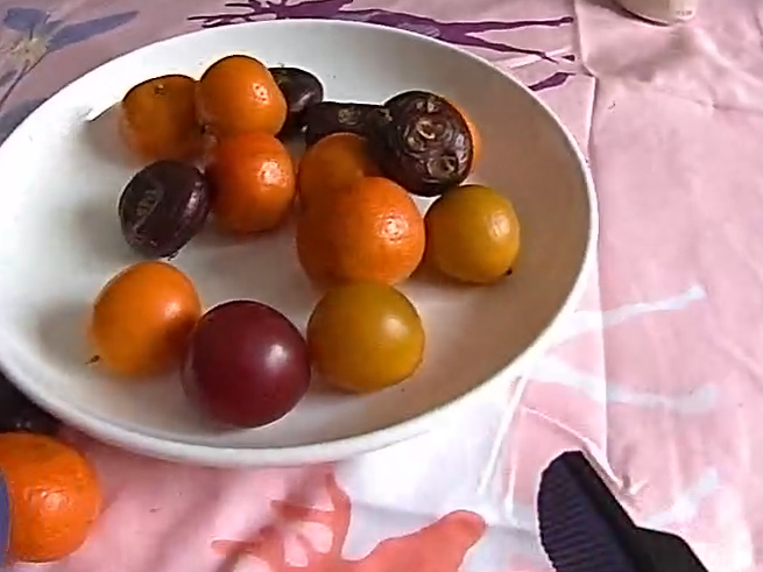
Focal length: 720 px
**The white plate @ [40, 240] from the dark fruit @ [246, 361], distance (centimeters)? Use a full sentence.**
distance from the white plate @ [40, 240] to the dark fruit @ [246, 361] is roughly 13.2 centimeters

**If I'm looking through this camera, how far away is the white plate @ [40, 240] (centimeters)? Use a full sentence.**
The z-distance from the camera to the white plate @ [40, 240] is 29.6 centimeters.

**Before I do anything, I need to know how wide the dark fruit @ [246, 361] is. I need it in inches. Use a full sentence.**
For the dark fruit @ [246, 361], the width is 1.5 inches.

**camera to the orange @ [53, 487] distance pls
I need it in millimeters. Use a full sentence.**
From the viewpoint of this photo, the orange @ [53, 487] is 191 millimeters away.

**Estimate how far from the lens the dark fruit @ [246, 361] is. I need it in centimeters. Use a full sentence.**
Seen from the camera, the dark fruit @ [246, 361] lies at a depth of 21.2 centimeters.

